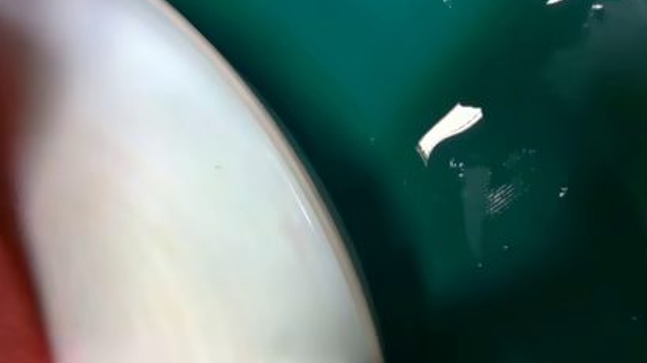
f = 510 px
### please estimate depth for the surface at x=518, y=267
8.8 centimeters

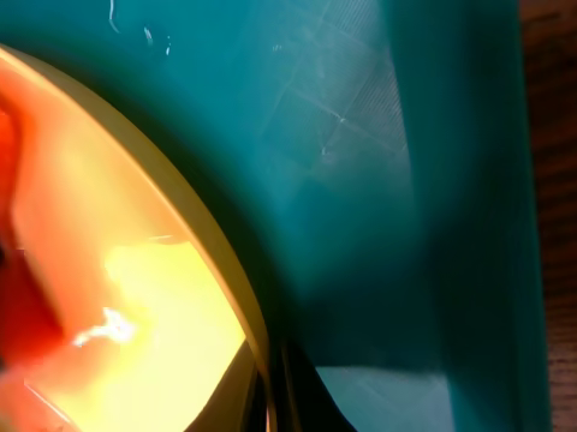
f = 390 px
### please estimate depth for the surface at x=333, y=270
9.1 centimeters

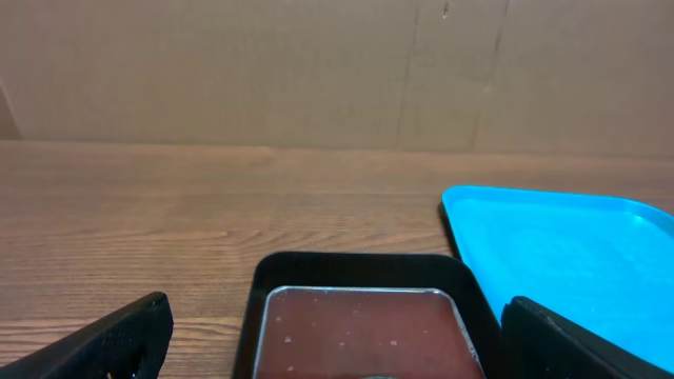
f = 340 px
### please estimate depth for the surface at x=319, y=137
62.0 centimeters

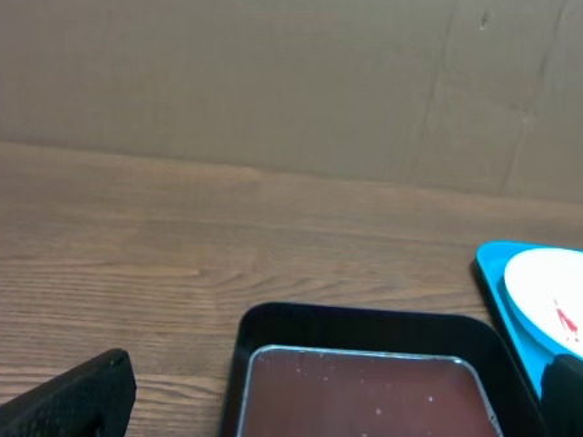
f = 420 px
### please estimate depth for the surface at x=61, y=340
32.2 centimeters

